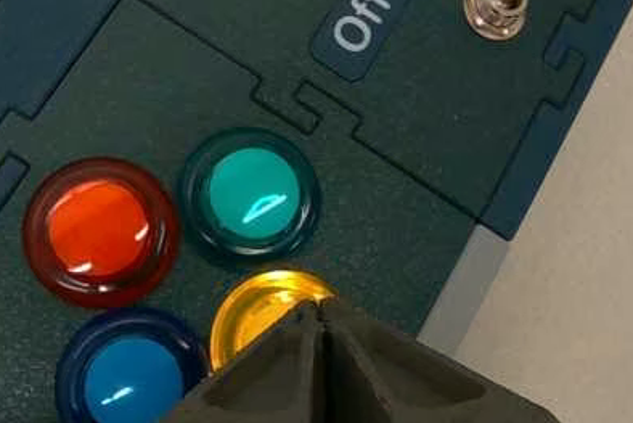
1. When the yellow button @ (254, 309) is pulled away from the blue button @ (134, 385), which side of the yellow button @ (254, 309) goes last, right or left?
Left.
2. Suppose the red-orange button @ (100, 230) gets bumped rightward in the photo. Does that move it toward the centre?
Yes.
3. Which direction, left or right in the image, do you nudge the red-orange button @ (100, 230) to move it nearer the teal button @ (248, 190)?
Right.
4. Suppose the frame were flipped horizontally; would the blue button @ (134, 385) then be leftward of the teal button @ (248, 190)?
No.
